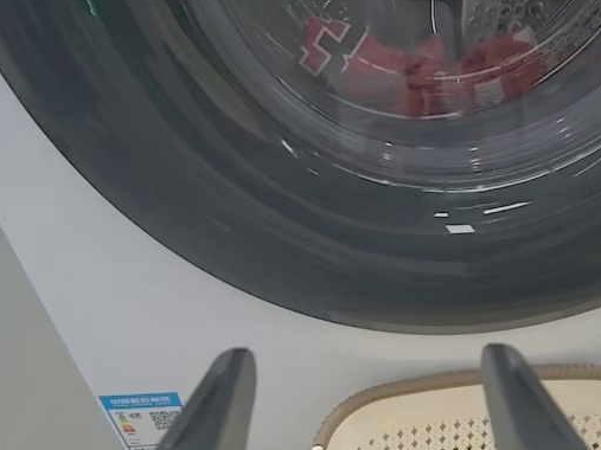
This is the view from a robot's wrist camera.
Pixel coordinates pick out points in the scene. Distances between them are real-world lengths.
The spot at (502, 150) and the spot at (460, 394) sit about 19.0 cm from each other.
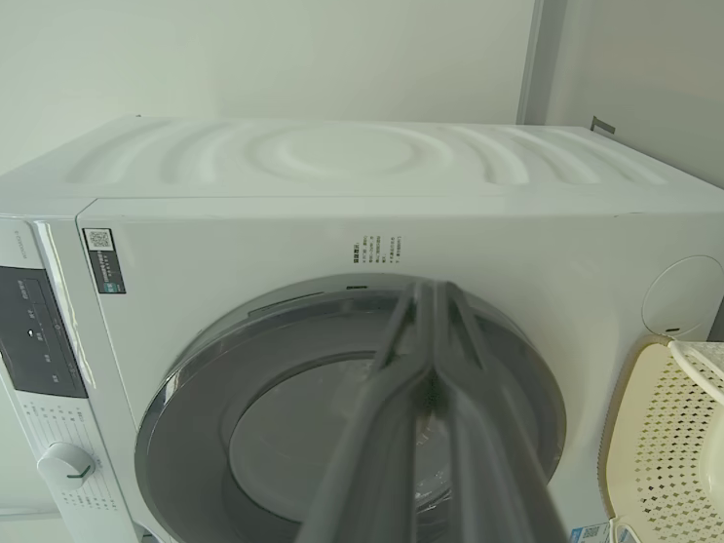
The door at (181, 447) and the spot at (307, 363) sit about 16.0 cm from each other.
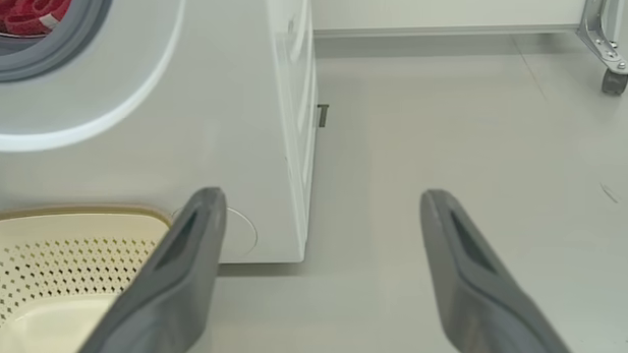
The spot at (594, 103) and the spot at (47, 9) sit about 86.9 cm from each other.
